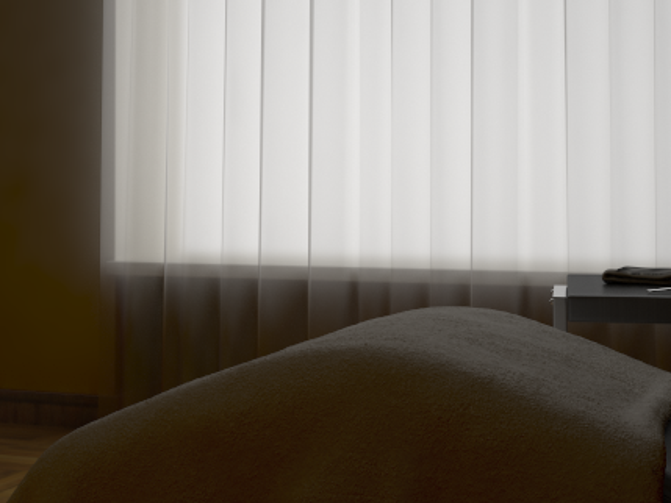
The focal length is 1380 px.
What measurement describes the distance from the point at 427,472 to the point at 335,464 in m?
0.11

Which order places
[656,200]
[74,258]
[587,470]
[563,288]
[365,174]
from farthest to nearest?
[74,258] > [365,174] > [656,200] > [563,288] > [587,470]

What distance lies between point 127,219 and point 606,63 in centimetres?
134

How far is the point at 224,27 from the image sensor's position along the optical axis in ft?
12.1

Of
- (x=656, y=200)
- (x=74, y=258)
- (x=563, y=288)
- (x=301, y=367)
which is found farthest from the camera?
(x=74, y=258)

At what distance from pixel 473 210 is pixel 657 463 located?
75.1 inches

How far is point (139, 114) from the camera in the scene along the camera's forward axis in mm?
3754

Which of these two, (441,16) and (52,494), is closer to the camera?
(52,494)

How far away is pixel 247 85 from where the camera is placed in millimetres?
3680

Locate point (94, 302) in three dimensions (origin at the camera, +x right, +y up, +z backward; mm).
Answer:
(-687, -144, -3938)

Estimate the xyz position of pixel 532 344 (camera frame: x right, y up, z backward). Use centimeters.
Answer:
(27, -13, -195)

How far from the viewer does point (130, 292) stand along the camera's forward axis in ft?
12.4

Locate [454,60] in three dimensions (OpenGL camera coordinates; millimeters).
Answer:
(302, 487, -3502)

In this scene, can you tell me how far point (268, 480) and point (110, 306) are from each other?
2202 millimetres

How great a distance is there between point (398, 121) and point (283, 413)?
6.30 feet

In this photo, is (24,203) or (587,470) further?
(24,203)

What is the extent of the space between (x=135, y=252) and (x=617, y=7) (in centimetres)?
143

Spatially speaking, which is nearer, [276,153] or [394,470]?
[394,470]

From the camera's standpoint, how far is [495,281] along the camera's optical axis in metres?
3.48

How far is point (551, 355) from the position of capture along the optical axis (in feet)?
6.27

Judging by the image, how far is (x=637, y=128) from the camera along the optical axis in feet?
11.1

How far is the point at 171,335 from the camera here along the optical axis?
3.77 m

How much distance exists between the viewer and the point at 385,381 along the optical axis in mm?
1662
